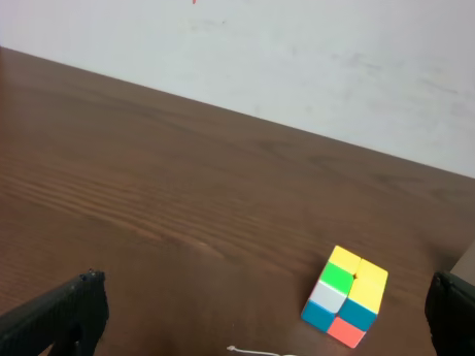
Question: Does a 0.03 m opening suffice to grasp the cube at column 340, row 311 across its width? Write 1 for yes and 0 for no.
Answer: 0

